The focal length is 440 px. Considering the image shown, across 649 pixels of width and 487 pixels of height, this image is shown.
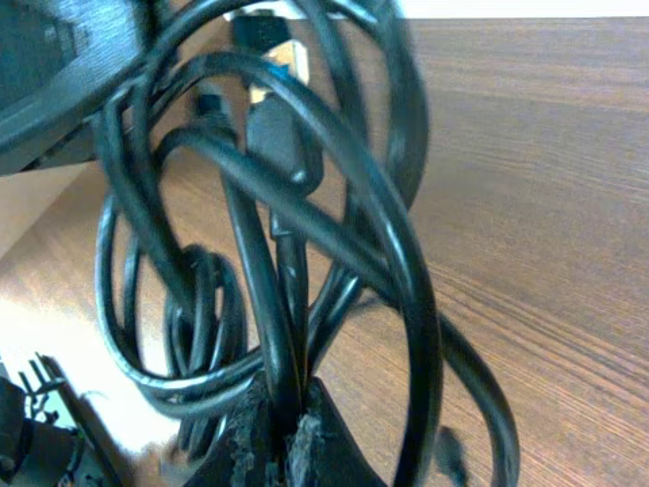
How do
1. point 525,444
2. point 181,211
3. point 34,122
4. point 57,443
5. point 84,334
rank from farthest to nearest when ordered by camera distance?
point 181,211
point 84,334
point 57,443
point 525,444
point 34,122

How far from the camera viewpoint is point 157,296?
581mm

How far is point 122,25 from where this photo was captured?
96mm

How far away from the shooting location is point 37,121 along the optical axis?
11.0 cm

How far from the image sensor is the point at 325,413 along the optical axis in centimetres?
7.5

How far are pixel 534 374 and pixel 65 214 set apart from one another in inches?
32.92

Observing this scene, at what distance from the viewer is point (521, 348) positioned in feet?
1.213

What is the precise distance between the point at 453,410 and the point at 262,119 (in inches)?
13.08

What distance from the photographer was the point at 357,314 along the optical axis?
0.447 m

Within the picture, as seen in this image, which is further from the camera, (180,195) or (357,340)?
(180,195)

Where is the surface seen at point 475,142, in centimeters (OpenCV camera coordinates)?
(17.2, -11.5, 51.3)

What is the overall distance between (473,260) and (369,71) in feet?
1.242

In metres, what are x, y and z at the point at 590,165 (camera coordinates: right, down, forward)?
(0.256, -0.075, 0.438)

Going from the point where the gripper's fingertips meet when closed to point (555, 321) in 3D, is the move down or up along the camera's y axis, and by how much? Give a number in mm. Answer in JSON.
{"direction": "down", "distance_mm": 29}

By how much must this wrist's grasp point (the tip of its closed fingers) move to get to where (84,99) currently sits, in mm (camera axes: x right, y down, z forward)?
(-54, -71, 11)

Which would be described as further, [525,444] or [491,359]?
[491,359]

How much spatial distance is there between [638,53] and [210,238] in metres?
0.546

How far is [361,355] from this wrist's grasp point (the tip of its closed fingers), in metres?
0.336

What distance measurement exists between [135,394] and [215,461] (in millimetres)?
512

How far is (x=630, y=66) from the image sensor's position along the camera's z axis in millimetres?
484

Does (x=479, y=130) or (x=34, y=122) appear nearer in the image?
(x=34, y=122)

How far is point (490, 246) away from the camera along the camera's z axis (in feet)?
1.416

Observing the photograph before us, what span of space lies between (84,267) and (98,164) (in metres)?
0.295

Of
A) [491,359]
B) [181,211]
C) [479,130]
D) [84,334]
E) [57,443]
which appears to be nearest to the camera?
[491,359]

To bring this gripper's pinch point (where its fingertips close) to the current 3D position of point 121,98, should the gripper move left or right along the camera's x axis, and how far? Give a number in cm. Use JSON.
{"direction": "left", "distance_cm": 4.4}

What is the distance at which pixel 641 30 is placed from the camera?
19.87 inches

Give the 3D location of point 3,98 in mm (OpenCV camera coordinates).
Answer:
(-85, -39, 110)
